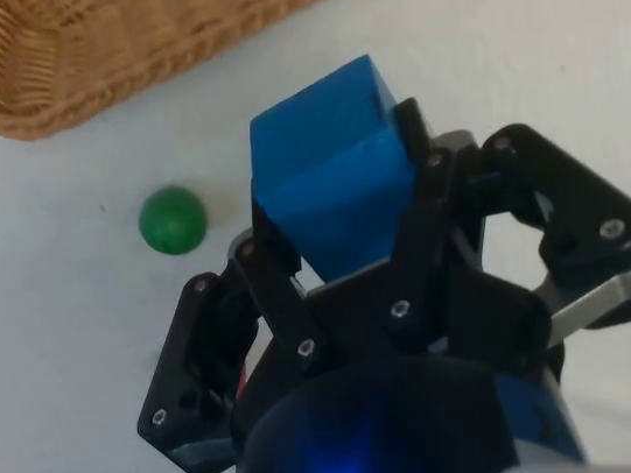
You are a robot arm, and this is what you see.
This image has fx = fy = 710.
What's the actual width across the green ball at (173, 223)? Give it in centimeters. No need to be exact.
4 cm

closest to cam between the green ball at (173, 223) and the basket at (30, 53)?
the basket

